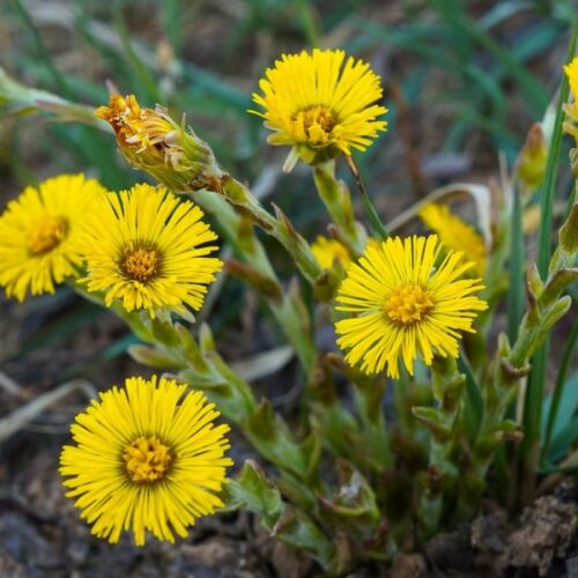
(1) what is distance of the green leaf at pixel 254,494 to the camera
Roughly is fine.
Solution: 11 in
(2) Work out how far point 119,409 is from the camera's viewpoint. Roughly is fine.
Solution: 10 in
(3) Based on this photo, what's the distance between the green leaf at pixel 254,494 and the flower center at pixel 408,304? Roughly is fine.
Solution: 2 in
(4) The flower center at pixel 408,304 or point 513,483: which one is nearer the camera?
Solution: the flower center at pixel 408,304
